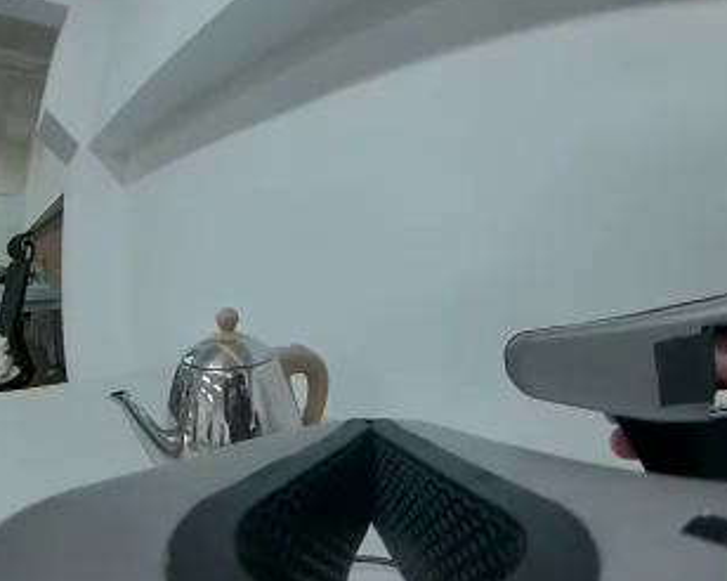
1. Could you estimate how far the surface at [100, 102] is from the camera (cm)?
Somewhere near 99.2 cm.
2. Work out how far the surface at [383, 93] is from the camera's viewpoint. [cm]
The camera is 49.0 cm from the surface at [383, 93].
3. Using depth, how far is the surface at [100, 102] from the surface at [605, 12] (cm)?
They're about 144.8 cm apart.
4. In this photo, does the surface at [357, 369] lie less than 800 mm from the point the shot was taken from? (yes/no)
Yes
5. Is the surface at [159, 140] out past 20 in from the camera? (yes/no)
Yes
